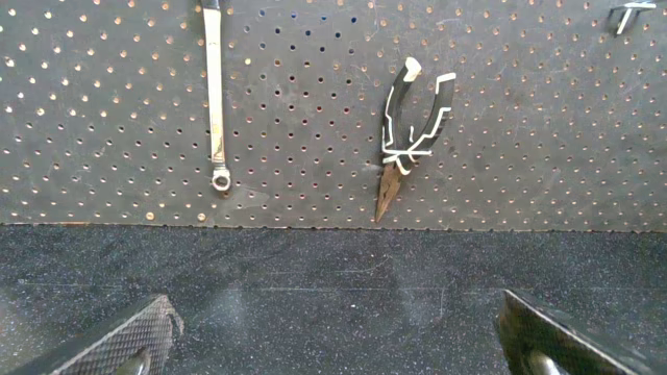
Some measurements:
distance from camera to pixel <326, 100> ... 12.4in
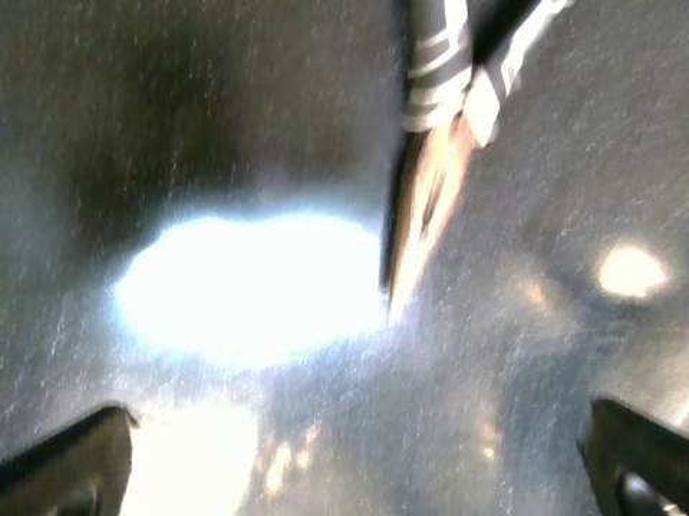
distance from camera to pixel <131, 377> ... 5.8in
